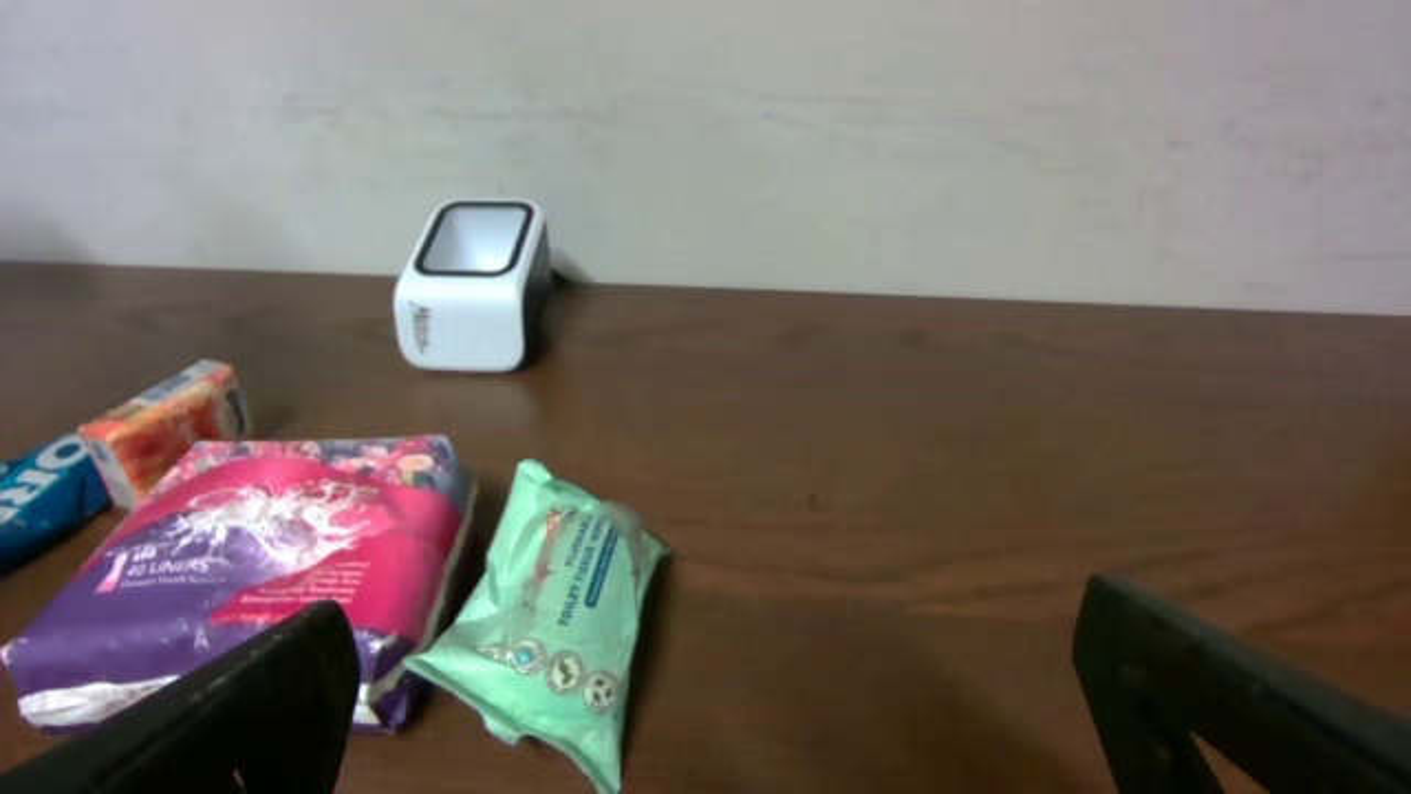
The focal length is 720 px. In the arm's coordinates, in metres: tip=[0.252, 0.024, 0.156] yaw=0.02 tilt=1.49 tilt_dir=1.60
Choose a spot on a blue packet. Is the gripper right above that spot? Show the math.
Blue packet: pixel (51, 484)
Where the gripper would land: below the image
Offset right in the image ~ -0.322 m
Offset up in the image ~ 0.213 m
Image right, in the arm's axes = (cos(yaw), sin(yaw)) = (cos(0.02), sin(0.02)) = (1.000, 0.020)
Image up, in the arm's axes = (-sin(yaw), cos(yaw)) = (-0.020, 1.000)
Move = offset right * image right + offset up * image up = -0.322 * (1.000, 0.020) + 0.213 * (-0.020, 1.000) = (-0.326, 0.207) m
New position = tip + move = (0.252, 0.024) + (-0.326, 0.207) = (-0.074, 0.231) m
Length of the move = sqrt((-0.326)**2 + 0.207**2) = 0.386 m
Lined up (within 0.02 m)? 0.386 >= 0.02, so no
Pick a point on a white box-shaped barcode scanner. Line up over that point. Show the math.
White box-shaped barcode scanner: pixel (477, 276)
Where the gripper would land: below the image
Offset right in the image ~ -0.149 m
Offset up in the image ~ 0.375 m
Image right, in the arm's axes = (cos(yaw), sin(yaw)) = (cos(0.02), sin(0.02)) = (1.000, 0.020)
Image up, in the arm's axes = (-sin(yaw), cos(yaw)) = (-0.020, 1.000)
Move = offset right * image right + offset up * image up = -0.149 * (1.000, 0.020) + 0.375 * (-0.020, 1.000) = (-0.157, 0.372) m
New position = tip + move = (0.252, 0.024) + (-0.157, 0.372) = (0.095, 0.396) m
Length of the move = sqrt((-0.157)**2 + 0.372**2) = 0.404 m
Already lined up (within 0.02 m)? 0.404 >= 0.02, so no
